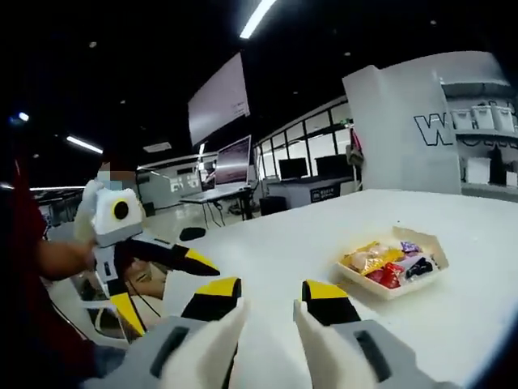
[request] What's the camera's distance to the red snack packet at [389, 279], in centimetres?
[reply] Seen from the camera, the red snack packet at [389, 279] lies at a depth of 16.2 centimeters.
